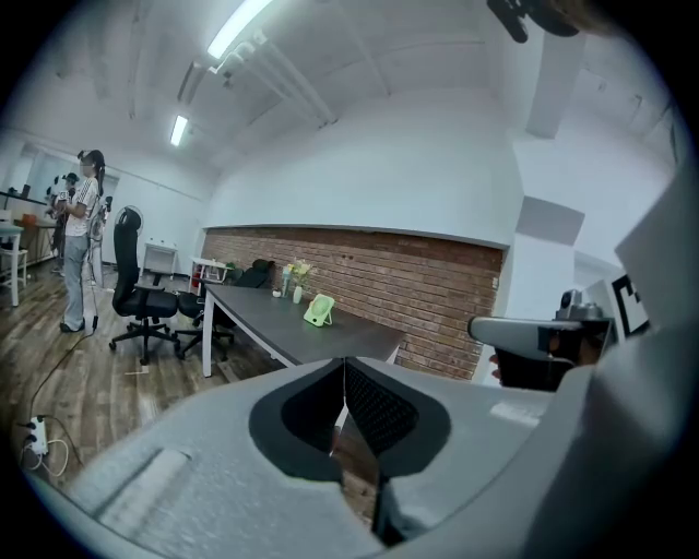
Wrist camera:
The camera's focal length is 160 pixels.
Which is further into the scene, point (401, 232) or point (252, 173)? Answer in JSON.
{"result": "point (252, 173)"}
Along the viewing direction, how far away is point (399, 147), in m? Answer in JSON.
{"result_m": 1.12}
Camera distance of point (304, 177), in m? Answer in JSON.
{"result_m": 1.61}
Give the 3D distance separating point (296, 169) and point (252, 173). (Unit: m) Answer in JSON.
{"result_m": 1.32}
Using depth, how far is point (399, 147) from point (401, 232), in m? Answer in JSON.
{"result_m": 0.75}
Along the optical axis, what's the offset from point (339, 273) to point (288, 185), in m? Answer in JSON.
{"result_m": 0.32}
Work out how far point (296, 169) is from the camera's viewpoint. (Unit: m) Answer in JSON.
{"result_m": 1.71}
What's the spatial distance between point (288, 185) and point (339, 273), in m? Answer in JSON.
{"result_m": 1.25}
